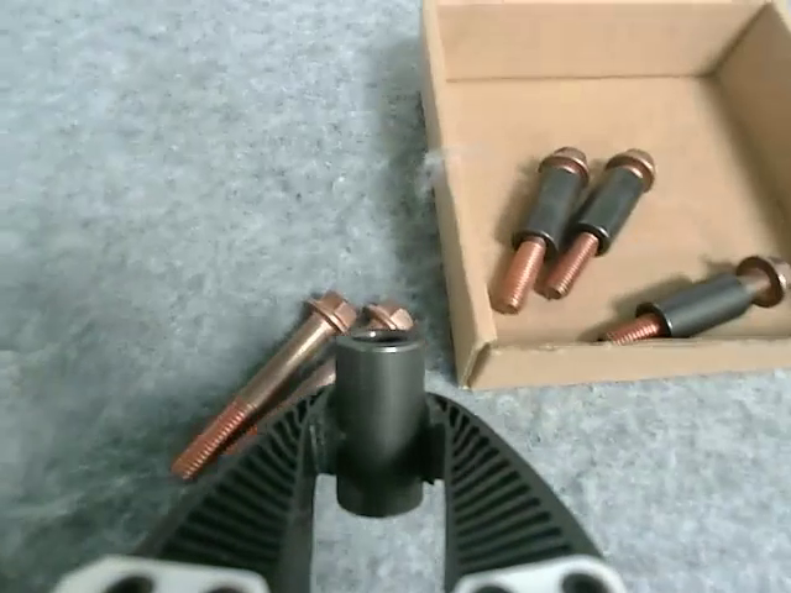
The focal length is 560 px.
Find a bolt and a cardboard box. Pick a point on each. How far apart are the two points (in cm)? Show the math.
Bolt: pixel (630, 176), depth ≈ 21.5 cm
Cardboard box: pixel (682, 80), depth ≈ 26.3 cm
Offset across the image ≈ 7.0 cm
Depth offset = 26.3 - 21.5 = 4.8 cm
Straight-line distance = √(offset across the image² + depth offset²) = √(7.0² + 4.8²) = 8.5 cm
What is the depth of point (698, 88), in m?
0.26
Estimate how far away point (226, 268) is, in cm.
20.1
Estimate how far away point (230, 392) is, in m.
0.18
